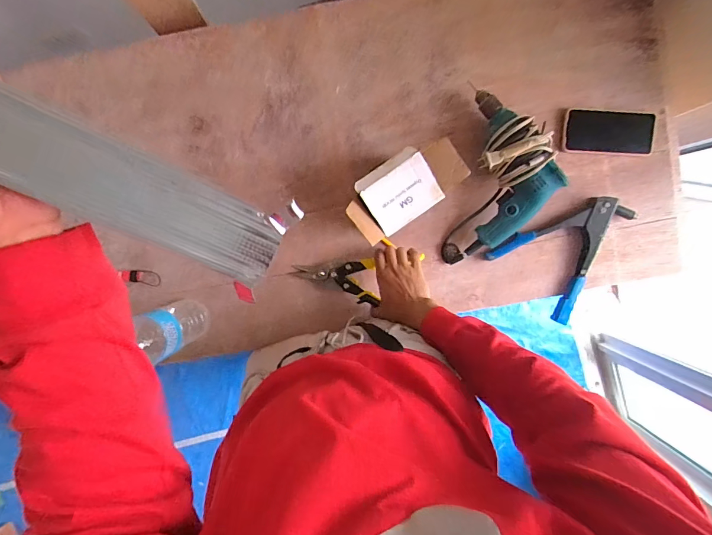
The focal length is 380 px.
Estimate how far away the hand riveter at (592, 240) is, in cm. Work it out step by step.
Edges: (631, 209), (551, 319)
Physical size ≈ 24.8 cm
Apparent size = sqrt((631 - 551)^2 + (319 - 209)^2) = 136 px
Depth = focal length * physical size / apparent size = 380 * 24.8 / 136 = 69.3 cm
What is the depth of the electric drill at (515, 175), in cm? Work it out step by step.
Edges: (487, 91), (449, 264)
Physical size ≈ 30.9 cm
Apparent size = sqrt((487 - 449)^2 + (264 - 91)^2) = 177 px
Depth = focal length * physical size / apparent size = 380 * 30.9 / 177 = 66.3 cm
